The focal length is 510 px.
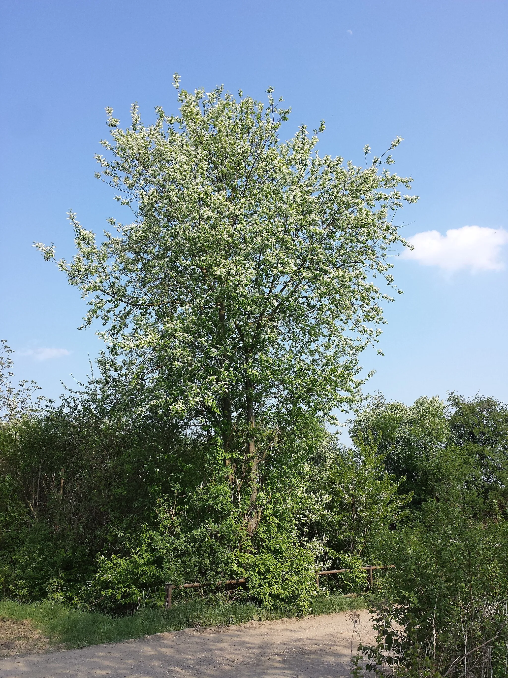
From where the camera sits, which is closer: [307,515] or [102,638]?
[102,638]

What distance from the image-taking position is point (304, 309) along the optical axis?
1217 cm

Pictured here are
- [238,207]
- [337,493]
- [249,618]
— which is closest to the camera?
[249,618]

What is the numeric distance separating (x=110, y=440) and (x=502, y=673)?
31.8 feet

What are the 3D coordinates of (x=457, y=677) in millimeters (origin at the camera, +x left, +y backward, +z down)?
(-2031, -5074, 3383)

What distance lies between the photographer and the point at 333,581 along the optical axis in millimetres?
13156

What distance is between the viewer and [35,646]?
25.0ft

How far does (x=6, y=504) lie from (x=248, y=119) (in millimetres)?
11514

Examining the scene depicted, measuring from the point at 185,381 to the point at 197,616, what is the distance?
4.54 metres

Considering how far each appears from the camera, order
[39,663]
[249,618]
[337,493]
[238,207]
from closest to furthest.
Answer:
[39,663] → [249,618] → [238,207] → [337,493]

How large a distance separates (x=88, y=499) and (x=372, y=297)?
8.37 meters

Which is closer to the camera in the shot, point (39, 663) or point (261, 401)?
point (39, 663)

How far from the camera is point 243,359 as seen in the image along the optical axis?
12.0 meters

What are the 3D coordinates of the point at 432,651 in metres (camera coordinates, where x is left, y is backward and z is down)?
(-1.86, -5.30, 3.26)

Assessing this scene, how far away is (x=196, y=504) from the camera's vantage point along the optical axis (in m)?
10.9

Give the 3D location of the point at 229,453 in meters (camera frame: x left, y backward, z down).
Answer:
(0.56, -11.47, 2.58)

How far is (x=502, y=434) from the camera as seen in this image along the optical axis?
30.8 m

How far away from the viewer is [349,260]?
40.5 ft

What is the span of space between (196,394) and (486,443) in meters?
27.3

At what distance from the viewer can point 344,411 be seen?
12398 mm

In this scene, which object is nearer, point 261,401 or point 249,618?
point 249,618

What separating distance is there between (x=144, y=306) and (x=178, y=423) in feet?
9.68

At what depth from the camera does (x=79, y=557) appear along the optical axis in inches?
454
